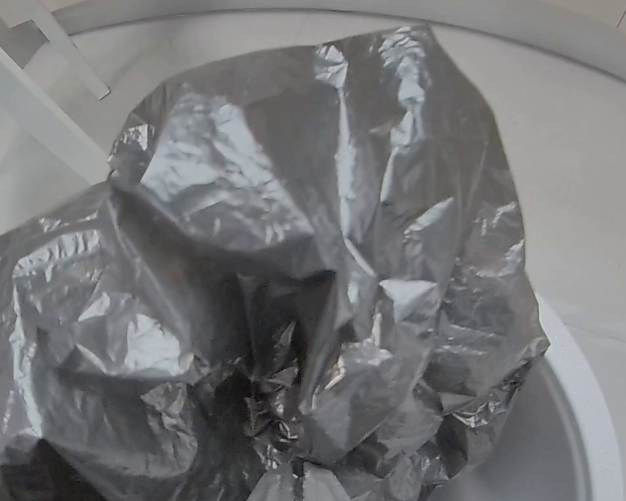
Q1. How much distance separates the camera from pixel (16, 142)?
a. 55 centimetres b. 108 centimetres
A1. a. 55 centimetres

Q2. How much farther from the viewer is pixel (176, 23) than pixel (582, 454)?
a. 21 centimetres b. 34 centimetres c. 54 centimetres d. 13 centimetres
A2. c. 54 centimetres

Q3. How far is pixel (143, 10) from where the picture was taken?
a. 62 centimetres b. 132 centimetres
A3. a. 62 centimetres

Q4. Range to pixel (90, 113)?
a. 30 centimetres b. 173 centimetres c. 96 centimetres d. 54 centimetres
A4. d. 54 centimetres

